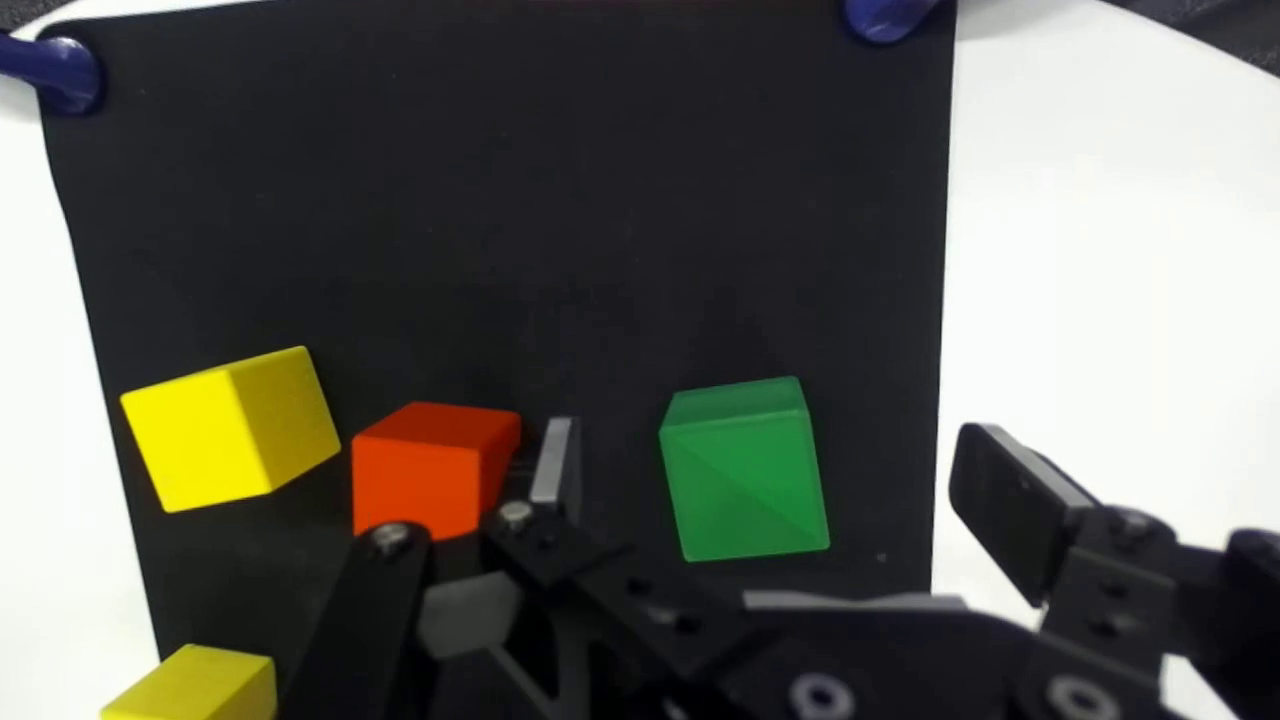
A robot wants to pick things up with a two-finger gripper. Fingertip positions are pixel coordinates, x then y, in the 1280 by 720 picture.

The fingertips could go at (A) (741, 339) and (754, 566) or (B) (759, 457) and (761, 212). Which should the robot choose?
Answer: A

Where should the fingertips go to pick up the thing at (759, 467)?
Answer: [[649, 471], [843, 443]]

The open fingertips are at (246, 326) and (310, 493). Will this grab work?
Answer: Yes

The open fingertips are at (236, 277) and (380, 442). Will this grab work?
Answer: No

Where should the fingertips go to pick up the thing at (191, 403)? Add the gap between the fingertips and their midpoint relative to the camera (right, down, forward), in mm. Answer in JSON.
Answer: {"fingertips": [[214, 335], [279, 500]], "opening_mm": 73, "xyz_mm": [-161, 23, 301]}

